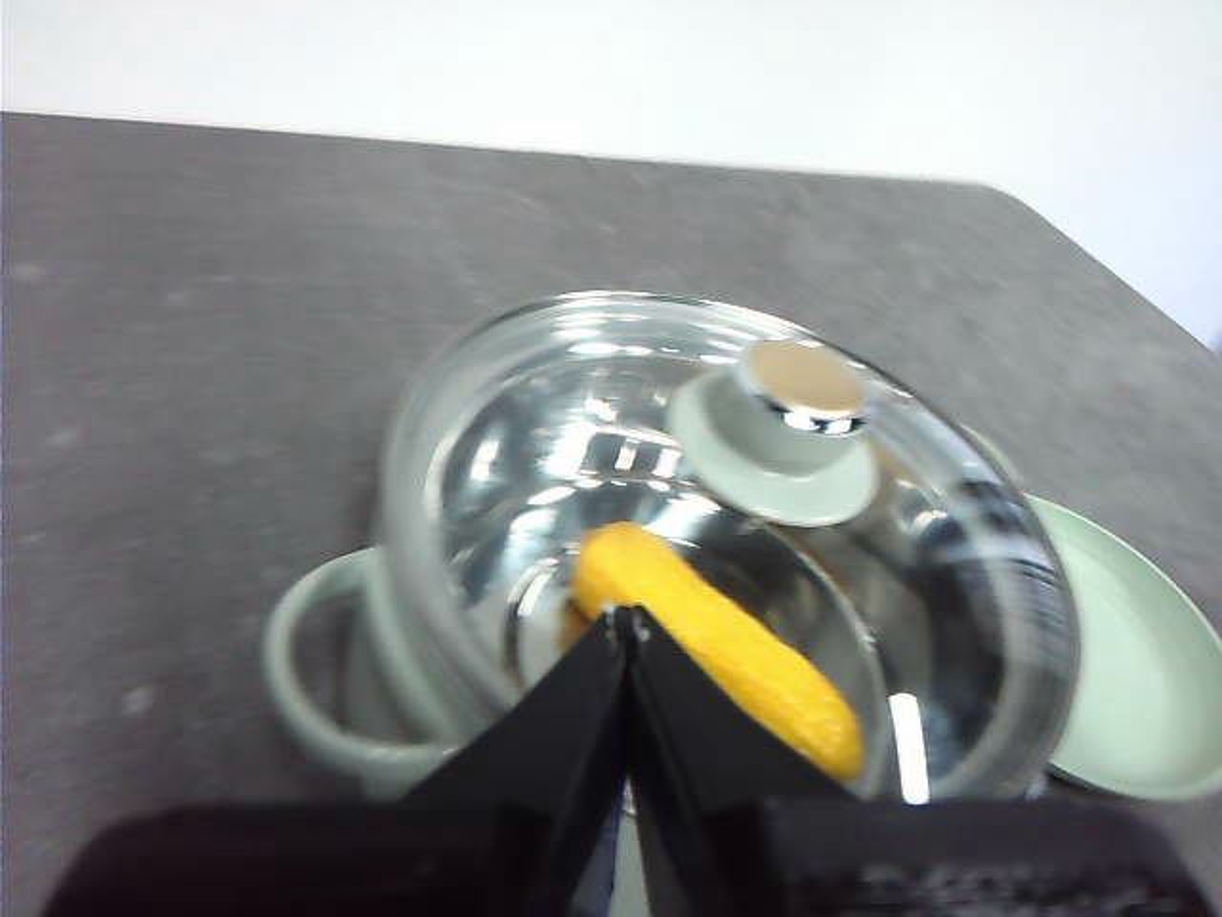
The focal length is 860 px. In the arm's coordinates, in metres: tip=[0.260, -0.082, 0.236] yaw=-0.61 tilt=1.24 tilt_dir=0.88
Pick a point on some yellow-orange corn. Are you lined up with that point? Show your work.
Yellow-orange corn: at (716, 640)
Spot straight below the gripper: below the picture
Offset right in the picture ≈ 0.069 m
Offset up in the picture ≈ 0.119 m
Picture right, in the arm's axes = (cos(yaw), sin(yaw)) = (cos(-0.61), sin(-0.61)) = (0.820, -0.573)
Picture up, in the arm's axes = (-sin(yaw), cos(yaw)) = (0.573, 0.820)
Move = offset right × picture right + offset up × picture up = 0.069 × (0.820, -0.573) + 0.119 × (0.573, 0.820) = (0.125, 0.058) m
New position = tip + move = (0.260, -0.082) + (0.125, 0.058) = (0.385, -0.024) m
Distance to move = √(0.125² + 0.058²) = 0.138 m
Lined up (within 0.02 m)? 0.138 ≥ 0.02, so no
